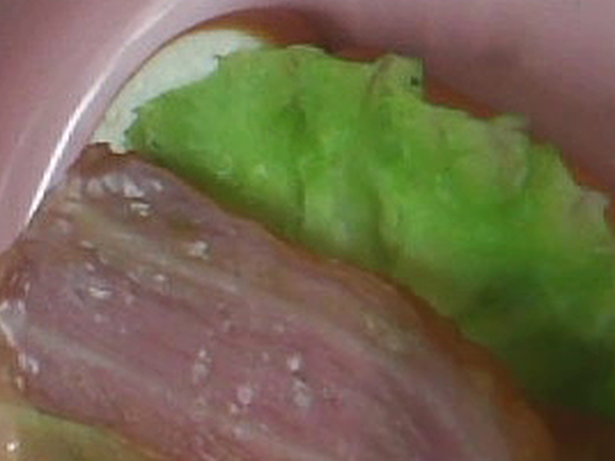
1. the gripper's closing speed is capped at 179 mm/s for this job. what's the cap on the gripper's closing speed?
179 mm/s
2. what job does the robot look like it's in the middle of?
probably handling or arranging food
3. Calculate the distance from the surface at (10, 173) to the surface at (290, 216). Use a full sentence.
The direct distance between the surface at (10, 173) and the surface at (290, 216) works out to 2.8 inches.
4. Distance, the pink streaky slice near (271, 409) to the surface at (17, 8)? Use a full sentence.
In the real scene, the pink streaky slice near (271, 409) and the surface at (17, 8) are separated by 3.4 inches, point to point.
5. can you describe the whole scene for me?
it's a close-up of a pinkish, streaky piece that looks like meat, next to a ruffled bright green piece that looks like lettuce. a bit of something white pokes out behind the green, and it all seems to sit in a smooth pink dish or container.
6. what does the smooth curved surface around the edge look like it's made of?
it looks like shiny plastic or glazed ceramic, but it's hard to be sure.
